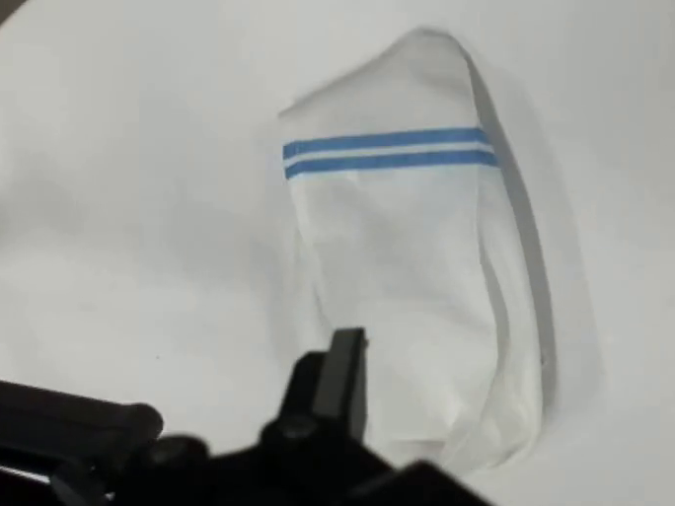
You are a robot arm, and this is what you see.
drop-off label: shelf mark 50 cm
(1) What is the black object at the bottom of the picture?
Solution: Part of a robot gripper
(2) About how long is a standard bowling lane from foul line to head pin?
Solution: About 18 metres (60 feet)
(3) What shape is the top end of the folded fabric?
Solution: It comes to a slanted, off-centre point.
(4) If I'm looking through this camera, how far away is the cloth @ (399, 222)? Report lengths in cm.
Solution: 49.4
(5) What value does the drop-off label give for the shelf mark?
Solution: 50 cm
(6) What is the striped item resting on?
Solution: It is resting on a white surface.
